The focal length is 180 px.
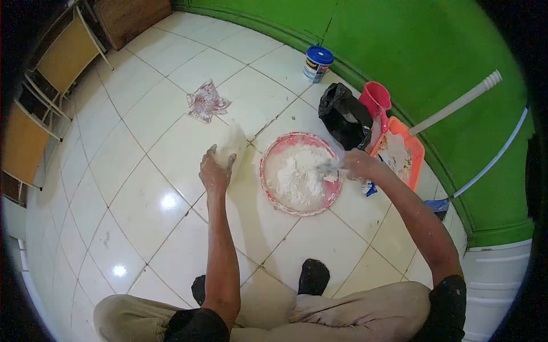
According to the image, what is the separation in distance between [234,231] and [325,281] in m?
0.35

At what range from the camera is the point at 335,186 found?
1.918 feet

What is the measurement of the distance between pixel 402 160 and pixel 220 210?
2.543 feet

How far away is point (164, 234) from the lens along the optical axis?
1.620ft

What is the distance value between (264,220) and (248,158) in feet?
0.70

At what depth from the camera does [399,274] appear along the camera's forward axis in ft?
1.80

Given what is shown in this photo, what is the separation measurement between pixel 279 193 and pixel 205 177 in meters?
0.24

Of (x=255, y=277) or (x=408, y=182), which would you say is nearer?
(x=255, y=277)

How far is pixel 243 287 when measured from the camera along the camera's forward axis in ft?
1.60

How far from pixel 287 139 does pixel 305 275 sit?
1.540 feet

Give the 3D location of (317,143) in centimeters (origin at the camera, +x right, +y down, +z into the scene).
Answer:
(16.8, -12.6, 61.9)

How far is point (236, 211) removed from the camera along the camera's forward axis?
1.814ft

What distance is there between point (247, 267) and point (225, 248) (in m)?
0.20

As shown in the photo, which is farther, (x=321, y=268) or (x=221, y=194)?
(x=321, y=268)

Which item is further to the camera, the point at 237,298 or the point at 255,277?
the point at 255,277

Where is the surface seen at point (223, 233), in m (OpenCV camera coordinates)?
(-0.111, 0.128, 0.379)

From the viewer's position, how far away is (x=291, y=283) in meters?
0.50

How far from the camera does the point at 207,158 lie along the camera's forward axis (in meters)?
0.45

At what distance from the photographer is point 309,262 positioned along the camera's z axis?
51.8 centimetres

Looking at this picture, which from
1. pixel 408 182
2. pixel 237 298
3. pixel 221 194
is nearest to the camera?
pixel 237 298

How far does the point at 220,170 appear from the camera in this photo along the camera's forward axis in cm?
43.5

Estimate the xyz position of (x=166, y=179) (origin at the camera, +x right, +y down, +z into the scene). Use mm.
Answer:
(-372, 3, 545)

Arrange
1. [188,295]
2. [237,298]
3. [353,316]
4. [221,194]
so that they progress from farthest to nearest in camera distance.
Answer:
[188,295] > [221,194] > [237,298] > [353,316]
